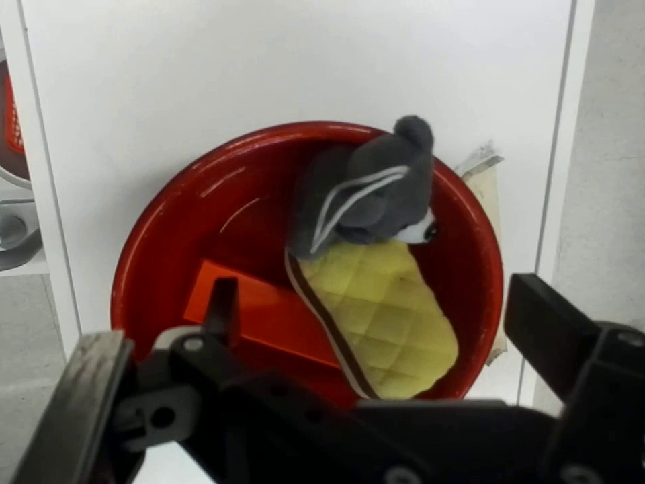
Range to point (541, 122) in centimetres? Tell me briefly.
Somewhere near 24.9 centimeters.
Range to the red bowl at (159, 228) in centimetres? Tell me briefly.
Somewhere near 19.0 centimeters.
Range to the orange block at (273, 318) in centimetres? Tell me briefly.
Somewhere near 23.3 centimeters.
Range to point (603, 301) in centimetres? Tell me briefly.
Somewhere near 140.9 centimeters.
Range to point (484, 120) in centimetres? Tell me briefly.
Somewhere near 24.3 centimeters.
Range to point (543, 321) in centimetres? Tell me briefly.
Somewhere near 14.7 centimeters.
Which is the more faraway one, point (643, 173) or point (170, 326)? Tell me briefly.
Point (643, 173), it's more distant.
